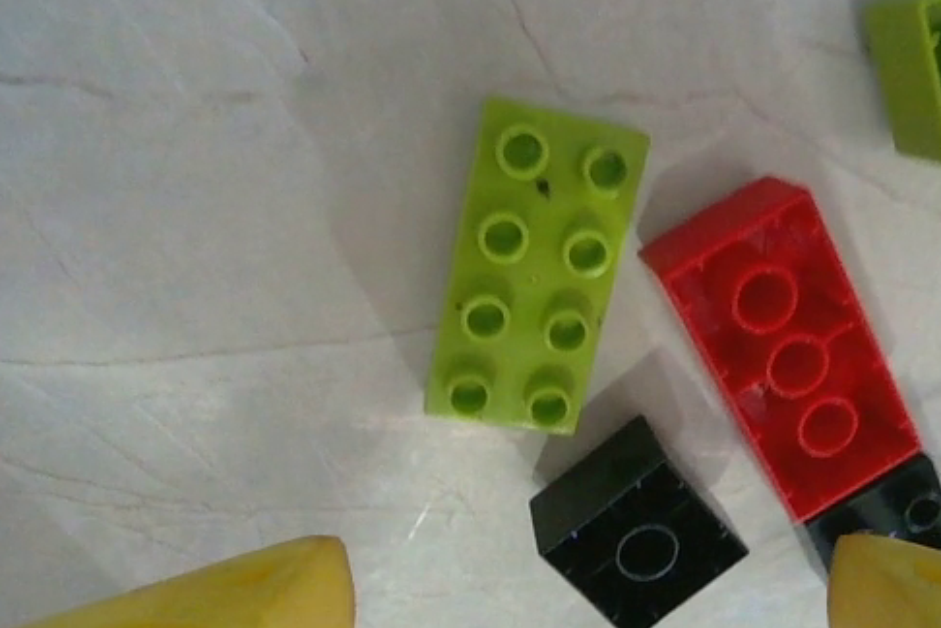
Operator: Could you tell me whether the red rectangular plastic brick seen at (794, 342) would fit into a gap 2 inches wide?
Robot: Yes.
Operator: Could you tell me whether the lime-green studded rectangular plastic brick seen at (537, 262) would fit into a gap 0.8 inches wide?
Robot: No.
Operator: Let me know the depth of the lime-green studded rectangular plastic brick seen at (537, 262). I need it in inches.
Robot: 5.7
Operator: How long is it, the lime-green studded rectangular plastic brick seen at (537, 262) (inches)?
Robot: 2.5
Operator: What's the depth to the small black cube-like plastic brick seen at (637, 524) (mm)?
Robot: 151
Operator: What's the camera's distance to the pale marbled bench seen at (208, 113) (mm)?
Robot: 137
